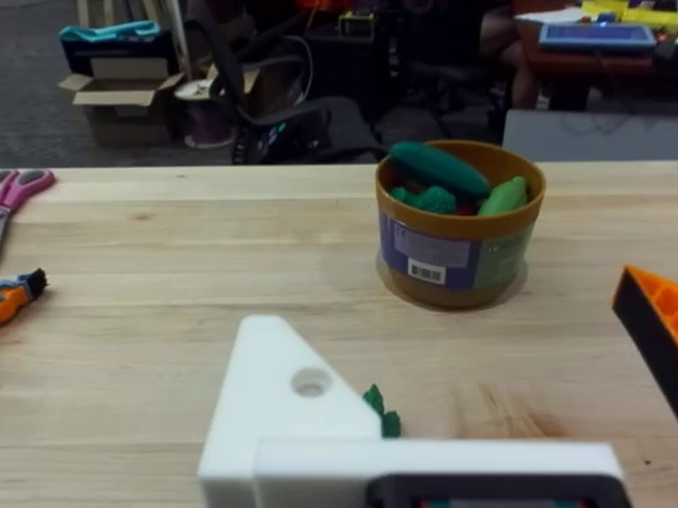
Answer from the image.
Operator: Quick one: depth of the bare holder seen at (462,261)? In m, please. No need to be exact. Digits only.
Robot: 0.39
Operator: Please determine how far apart the point at (496,177) and the bare holder seen at (462,261) are. In m, please. No need to be exact. Digits only.
Robot: 0.12
Operator: Now determine: the point at (407,102) or the point at (497,130), which is farther from the camera?
Robot: point at (407,102)
Operator: Work out how far the point at (496,177) is from the camera's viewpoint. In m, please. No need to be exact. Digits only.
Robot: 0.47
Operator: Say the depth of the point at (189,404). In m, please. No need to be exact. Digits only.
Robot: 0.37
Operator: quick check: the point at (89,150) or the point at (490,270) closer to cam?
Robot: point at (490,270)
Operator: Determine the distance from the point at (189,404) to the point at (192,250). In m, please. No need to be exact. Digits only.
Robot: 0.20
Operator: Camera-to-point at (192,250) range? In m, please. No need to be exact. Digits only.
Robot: 0.53
